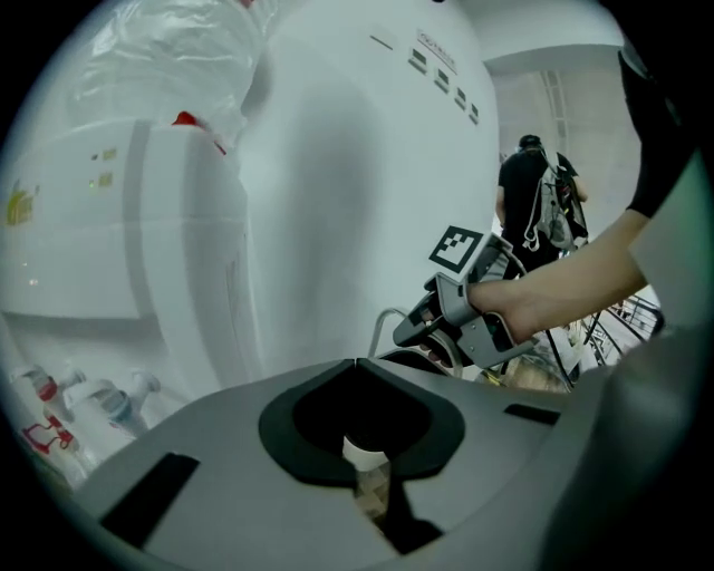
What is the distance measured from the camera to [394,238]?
0.45m

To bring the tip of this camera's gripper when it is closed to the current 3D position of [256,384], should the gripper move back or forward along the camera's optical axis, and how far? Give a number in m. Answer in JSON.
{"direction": "back", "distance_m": 0.043}

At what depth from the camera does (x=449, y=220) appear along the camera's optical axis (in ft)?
1.79

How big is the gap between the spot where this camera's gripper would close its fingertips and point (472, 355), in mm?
127

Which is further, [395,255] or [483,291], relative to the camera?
[395,255]

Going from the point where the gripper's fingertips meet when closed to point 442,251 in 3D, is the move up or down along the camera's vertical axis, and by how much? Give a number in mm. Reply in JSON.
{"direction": "up", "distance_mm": 90}

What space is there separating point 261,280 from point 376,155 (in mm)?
386

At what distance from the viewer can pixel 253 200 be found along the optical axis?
263 mm

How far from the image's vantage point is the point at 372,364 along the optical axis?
0.315 feet

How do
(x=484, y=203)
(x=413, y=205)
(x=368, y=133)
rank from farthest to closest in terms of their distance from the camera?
(x=484, y=203) → (x=413, y=205) → (x=368, y=133)

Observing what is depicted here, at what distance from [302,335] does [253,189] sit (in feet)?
1.13

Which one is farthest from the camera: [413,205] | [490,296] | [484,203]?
[484,203]

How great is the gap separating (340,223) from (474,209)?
2.134 feet

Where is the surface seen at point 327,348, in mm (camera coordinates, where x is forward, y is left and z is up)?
(462, 85, -189)

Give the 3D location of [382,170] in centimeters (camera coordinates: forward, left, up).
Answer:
(36.4, -6.2, 27.6)

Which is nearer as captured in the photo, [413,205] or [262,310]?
[262,310]

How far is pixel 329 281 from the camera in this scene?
39.7 centimetres

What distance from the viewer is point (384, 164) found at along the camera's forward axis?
36.1cm

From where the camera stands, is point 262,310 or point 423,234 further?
point 423,234

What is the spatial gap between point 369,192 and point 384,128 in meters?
0.18

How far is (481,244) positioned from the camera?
0.14 metres

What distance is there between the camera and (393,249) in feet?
1.51

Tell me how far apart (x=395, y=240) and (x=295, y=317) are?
33.1 cm

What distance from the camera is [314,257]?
358 millimetres

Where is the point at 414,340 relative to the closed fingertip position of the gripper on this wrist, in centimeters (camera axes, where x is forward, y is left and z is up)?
(10.8, -7.1, -2.6)

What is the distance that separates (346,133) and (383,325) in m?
0.54

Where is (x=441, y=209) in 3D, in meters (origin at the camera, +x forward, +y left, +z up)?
(0.509, -0.285, 0.250)
